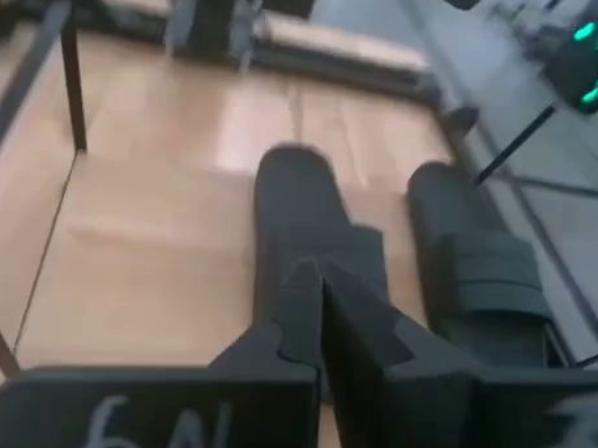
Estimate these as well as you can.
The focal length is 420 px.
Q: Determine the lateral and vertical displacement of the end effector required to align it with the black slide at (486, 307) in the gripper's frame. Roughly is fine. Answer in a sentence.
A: The offset is 154 millimeters to the right and 120 millimeters down.
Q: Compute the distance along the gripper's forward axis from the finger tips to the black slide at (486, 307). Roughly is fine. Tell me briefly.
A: About 175 millimeters along the axis.
